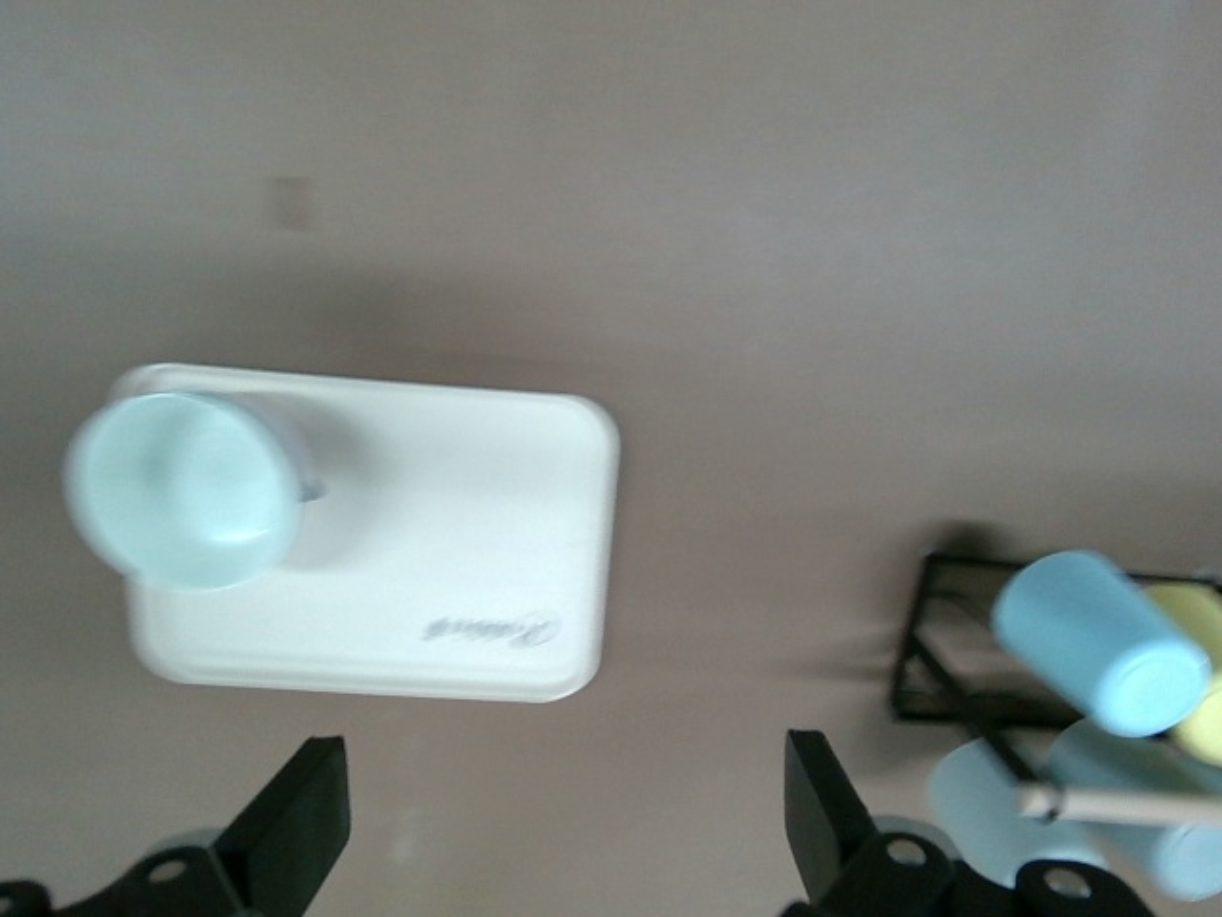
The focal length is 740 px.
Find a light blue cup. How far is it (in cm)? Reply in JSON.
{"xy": [1098, 640], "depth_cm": 37.2}
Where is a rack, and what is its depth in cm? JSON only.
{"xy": [936, 660], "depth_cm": 49.1}
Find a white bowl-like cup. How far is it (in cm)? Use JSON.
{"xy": [182, 488], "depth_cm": 45.9}
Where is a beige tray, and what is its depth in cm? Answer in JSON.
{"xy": [422, 614], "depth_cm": 51.1}
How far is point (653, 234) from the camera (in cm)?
44.9
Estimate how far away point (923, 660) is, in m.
0.504
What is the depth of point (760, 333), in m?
0.470
